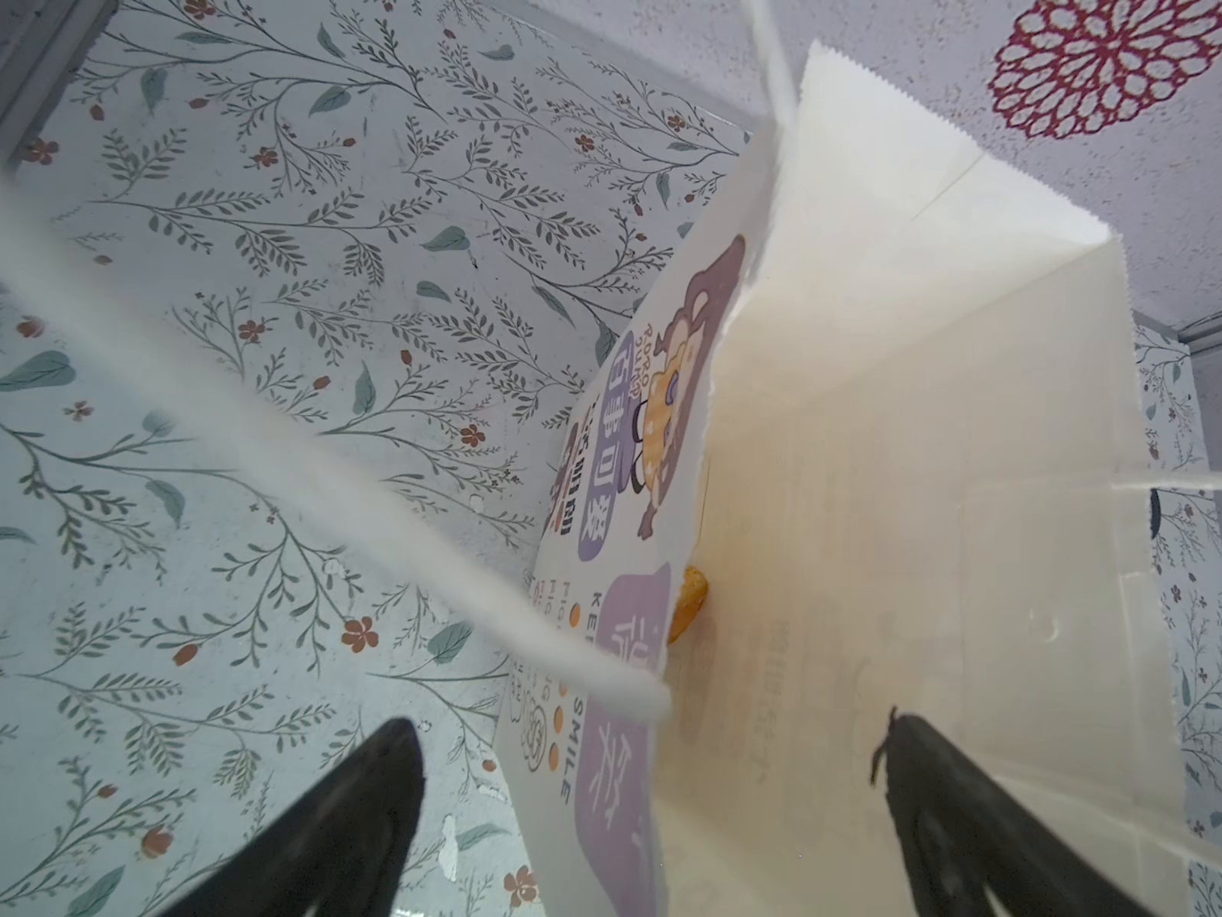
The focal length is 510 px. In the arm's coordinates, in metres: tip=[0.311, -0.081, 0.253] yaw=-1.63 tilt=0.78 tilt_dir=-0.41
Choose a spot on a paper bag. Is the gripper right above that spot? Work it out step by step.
Paper bag: pixel (879, 332)
Where the gripper would land: (525, 645)
Gap right in the picture ≈ 0.107 m
Gap up in the picture ≈ 0.119 m
Picture right, in the arm's axes = (cos(yaw), sin(yaw)) = (cos(-1.63), sin(-1.63)) = (-0.059, -0.998)
Picture up, in the arm's axes = (-sin(yaw), cos(yaw)) = (0.998, -0.059)
Move = gap right * picture right + gap up * picture up = 0.107 * (-0.059, -0.998) + 0.119 * (0.998, -0.059) = (0.112, -0.114) m
Goal = tip + move = (0.311, -0.081) + (0.112, -0.114) = (0.423, -0.195) m
Distance to move = sqrt(0.112^2 + (-0.114)^2) = 0.160 m
Lined up (within 0.02 m)? 0.160 >= 0.02, so no
